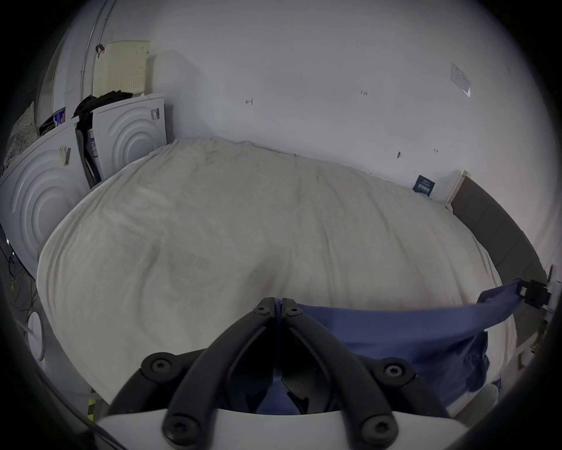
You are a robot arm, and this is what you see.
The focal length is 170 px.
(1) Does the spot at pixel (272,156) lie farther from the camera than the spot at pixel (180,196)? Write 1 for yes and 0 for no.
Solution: 1
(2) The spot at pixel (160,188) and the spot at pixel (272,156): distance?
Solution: Straight line: 0.519 m.
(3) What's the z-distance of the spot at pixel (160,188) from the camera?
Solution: Depth: 0.417 m.
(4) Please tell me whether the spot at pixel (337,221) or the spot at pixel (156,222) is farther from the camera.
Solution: I think the spot at pixel (337,221).
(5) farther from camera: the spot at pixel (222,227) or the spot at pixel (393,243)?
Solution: The spot at pixel (393,243) is deeper.
